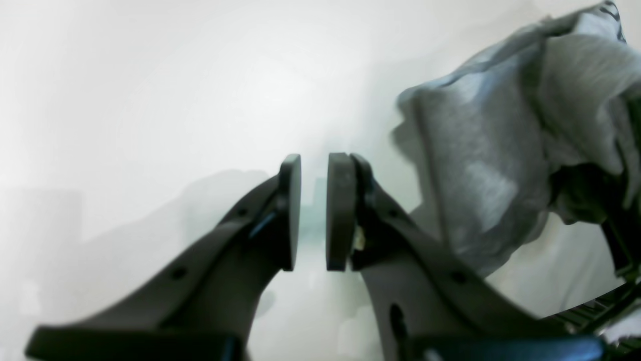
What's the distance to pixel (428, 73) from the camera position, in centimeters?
20.1 centimeters.
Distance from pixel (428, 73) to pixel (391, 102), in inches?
1.5 inches.
